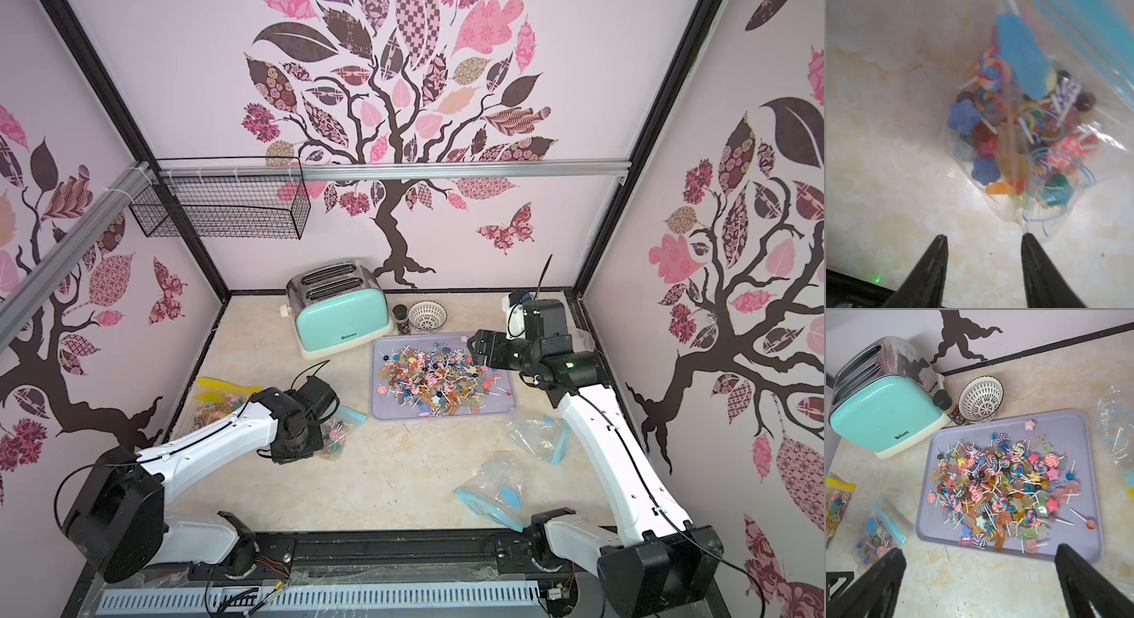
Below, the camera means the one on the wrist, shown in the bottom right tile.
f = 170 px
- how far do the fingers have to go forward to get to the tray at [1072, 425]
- About 29.8 centimeters.
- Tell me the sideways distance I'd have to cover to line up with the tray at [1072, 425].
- It comes to 19.5 centimeters right.
